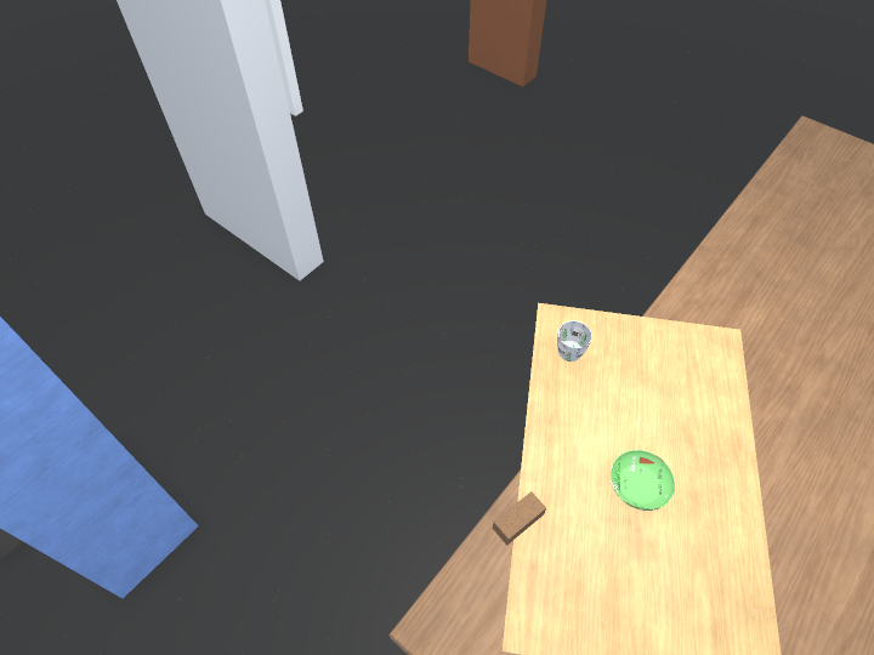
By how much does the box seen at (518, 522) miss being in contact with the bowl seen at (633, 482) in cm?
approx. 10.9 centimeters

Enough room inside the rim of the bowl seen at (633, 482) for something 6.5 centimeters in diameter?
yes

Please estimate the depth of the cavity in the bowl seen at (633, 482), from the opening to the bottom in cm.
approx. 1.9 centimeters

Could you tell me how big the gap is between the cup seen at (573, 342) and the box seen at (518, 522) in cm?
approx. 25.5 centimeters

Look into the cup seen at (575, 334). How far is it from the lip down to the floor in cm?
approx. 4.9 centimeters

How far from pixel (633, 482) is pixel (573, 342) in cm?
approx. 26.6 centimeters

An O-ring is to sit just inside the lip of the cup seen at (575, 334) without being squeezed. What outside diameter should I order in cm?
approx. 5.4 centimeters

